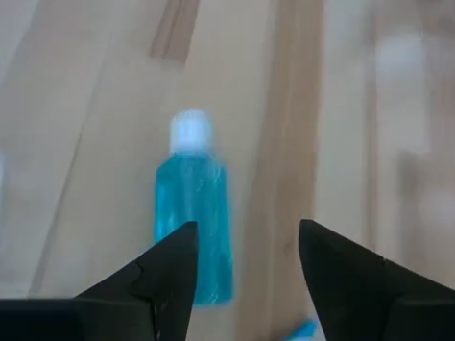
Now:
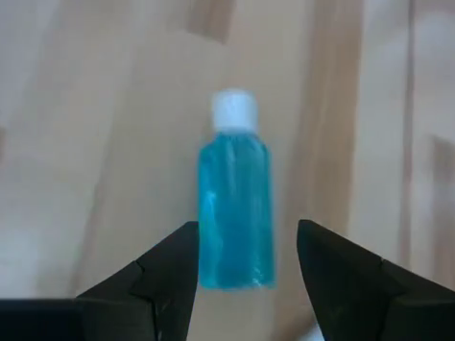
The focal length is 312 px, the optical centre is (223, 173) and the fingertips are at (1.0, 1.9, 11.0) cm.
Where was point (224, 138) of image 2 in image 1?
[177, 157]
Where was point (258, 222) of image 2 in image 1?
[214, 240]
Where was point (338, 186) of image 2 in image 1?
[299, 201]
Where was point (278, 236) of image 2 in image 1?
[236, 253]
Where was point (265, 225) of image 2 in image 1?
[221, 244]
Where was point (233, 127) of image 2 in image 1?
[188, 146]
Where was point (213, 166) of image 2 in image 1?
[167, 184]
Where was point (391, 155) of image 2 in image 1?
[355, 169]
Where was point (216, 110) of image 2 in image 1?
[173, 132]
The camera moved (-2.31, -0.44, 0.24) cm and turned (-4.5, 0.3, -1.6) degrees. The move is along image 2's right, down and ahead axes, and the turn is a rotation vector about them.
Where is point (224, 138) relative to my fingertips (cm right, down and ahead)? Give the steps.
Same point in image 1: (177, 157)
Lens distortion: small
With the camera's turn undone = (177, 157) rotated by (4.5, -0.3, 1.6) degrees = (176, 131)
Parallax in x = 176 - 224 = -48 px
Pixels from centre = 176 - 223 = -47 px
Depth = (focal length * move right - pixels from centre * move ahead) / parallax = (312 * (-2.31) - (-47) * 0.24) / (-48) = (-720.72 - (-11.28)) / (-48) = -709.44 / (-48) = 14.8 cm
Right of the camera = (x - centre x) * depth / focal length = (224 - 223) * 14.8 / 312 = 0.0 cm
Down from the camera = (y - centre y) * depth / focal length = (138 - 173) * 14.8 / 312 = -1.7 cm
From the fingertips = (right, down, depth) - fingertips = (0.0, -1.7, 14.8) - (1.0, 1.9, 11.0) = (-1.0, -3.6, 3.8) cm
Between the fingers? no
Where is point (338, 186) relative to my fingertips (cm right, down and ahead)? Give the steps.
Same point in image 1: (299, 201)
Lens distortion: small
With the camera's turn undone = (299, 201) rotated by (4.5, -0.3, 1.6) degrees = (296, 178)
Parallax in x = 296 - 338 = -42 px
Pixels from centre = 296 - 223 = 73 px
Depth = (focal length * move right - pixels from centre * move ahead) / parallax = (312 * (-2.31) - 73 * 0.24) / (-42) = (-720.72 - 17.52) / (-42) = -738.24 / (-42) = 17.6 cm
Right of the camera = (x - centre x) * depth / focal length = (338 - 223) * 17.6 / 312 = 6.5 cm
Down from the camera = (y - centre y) * depth / focal length = (186 - 173) * 17.6 / 312 = 0.7 cm
From the fingertips = (right, down, depth) - fingertips = (6.5, 0.7, 17.6) - (1.0, 1.9, 11.0) = (5.5, -1.2, 6.6) cm
Between the fingers? no
